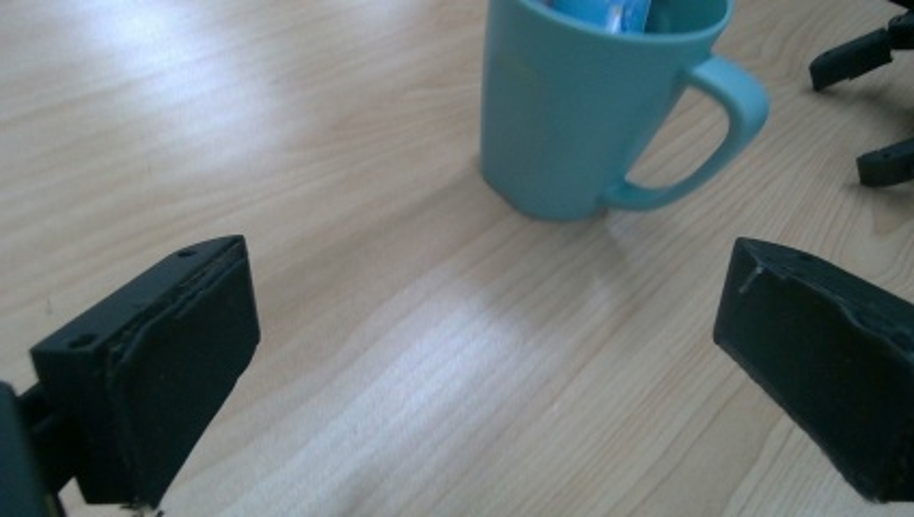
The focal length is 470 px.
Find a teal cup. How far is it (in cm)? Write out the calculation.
Position in the image: (585, 85)
Opposite edges: (483, 110), (766, 110)
Apparent size = 766 - 483 = 283 px
Actual size: about 10.6 cm
Depth = focal length * actual size / apparent size = 470 * 10.6 / 283 = 17.6 cm
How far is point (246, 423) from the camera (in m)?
0.167
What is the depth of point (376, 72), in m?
0.289
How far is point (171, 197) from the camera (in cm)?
22.1
